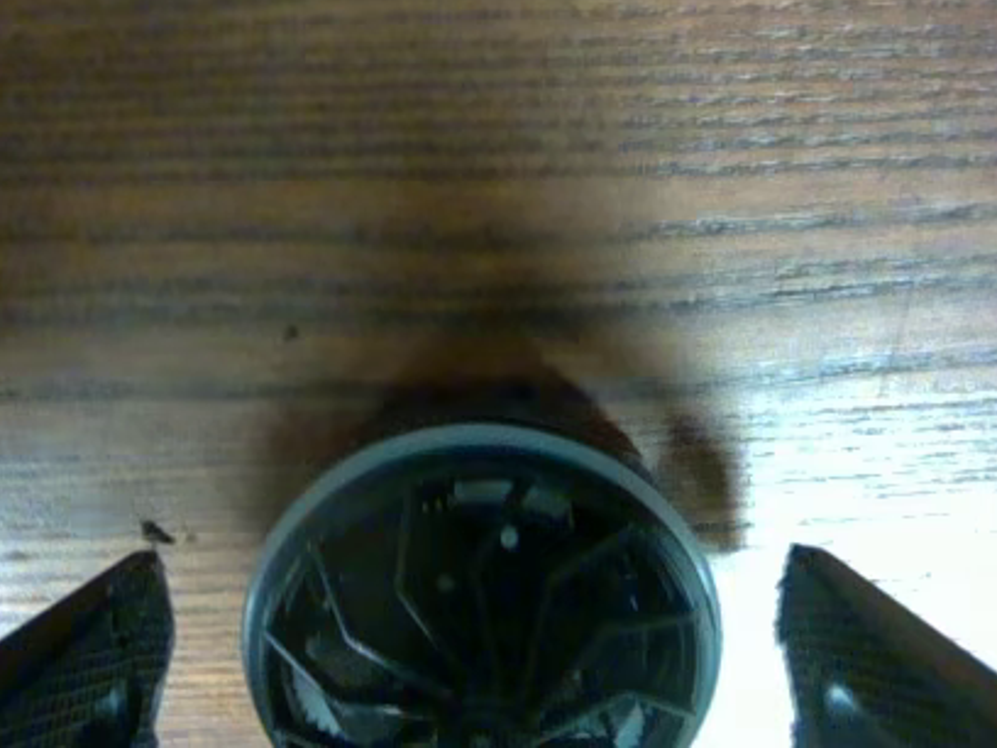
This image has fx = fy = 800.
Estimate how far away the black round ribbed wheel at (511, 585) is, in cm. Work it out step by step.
Actual size ~ 5.1 cm
Opposite edges: (252, 585), (709, 585)
Apparent size = 709 - 252 = 457 px
Depth = focal length * actual size / apparent size = 800 * 5.1 / 457 = 8.9 cm
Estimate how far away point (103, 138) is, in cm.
10.0
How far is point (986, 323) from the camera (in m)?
0.10
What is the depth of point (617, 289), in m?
0.10
